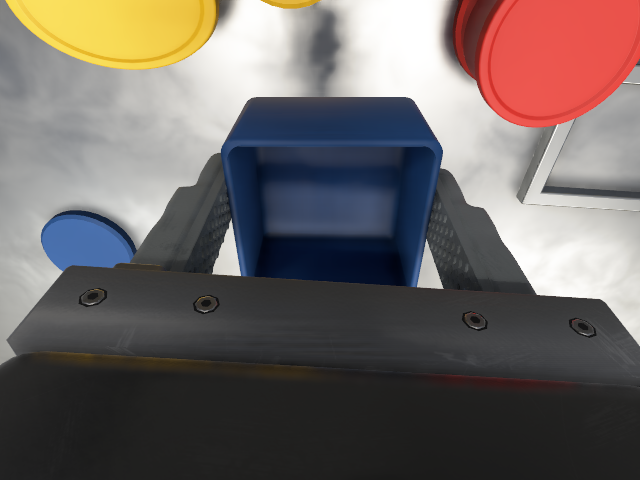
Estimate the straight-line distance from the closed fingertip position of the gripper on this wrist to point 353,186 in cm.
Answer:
2.8

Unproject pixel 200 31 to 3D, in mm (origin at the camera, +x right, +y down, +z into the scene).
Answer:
(-71, -124, 230)

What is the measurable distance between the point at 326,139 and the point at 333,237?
83mm

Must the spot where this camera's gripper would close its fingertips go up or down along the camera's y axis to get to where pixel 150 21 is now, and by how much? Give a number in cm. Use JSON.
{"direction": "up", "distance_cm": 10.5}

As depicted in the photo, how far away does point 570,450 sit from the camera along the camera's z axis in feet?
0.18

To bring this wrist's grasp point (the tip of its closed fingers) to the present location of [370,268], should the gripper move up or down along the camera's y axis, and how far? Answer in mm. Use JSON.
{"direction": "down", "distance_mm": 38}

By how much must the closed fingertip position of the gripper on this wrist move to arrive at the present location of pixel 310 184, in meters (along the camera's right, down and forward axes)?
(-0.009, -0.003, 0.025)

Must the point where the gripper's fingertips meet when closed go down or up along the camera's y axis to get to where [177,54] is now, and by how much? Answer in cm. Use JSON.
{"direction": "up", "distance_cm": 9.0}

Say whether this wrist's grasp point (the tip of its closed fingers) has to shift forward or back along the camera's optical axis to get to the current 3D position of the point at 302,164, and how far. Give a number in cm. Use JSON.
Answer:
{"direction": "forward", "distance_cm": 1.9}

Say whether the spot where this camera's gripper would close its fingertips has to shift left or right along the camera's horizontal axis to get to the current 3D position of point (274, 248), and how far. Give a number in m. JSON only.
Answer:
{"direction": "left", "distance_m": 0.028}

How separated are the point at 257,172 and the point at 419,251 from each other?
0.272ft

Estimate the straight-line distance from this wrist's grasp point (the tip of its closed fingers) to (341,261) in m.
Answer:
0.04

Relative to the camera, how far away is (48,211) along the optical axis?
0.37m

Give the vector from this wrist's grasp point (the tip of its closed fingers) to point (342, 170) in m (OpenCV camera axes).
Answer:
(0.006, -0.009, 0.020)

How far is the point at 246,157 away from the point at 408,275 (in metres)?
0.09

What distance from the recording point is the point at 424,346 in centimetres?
6.7

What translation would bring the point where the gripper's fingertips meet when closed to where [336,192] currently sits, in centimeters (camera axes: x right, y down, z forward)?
(0.4, 0.1, 2.7)

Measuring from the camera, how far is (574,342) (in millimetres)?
70

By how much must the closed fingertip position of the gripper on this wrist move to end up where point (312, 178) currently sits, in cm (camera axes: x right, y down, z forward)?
(-0.8, -0.5, 2.3)

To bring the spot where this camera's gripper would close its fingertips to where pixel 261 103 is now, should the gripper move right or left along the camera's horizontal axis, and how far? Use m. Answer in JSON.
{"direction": "left", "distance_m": 0.028}
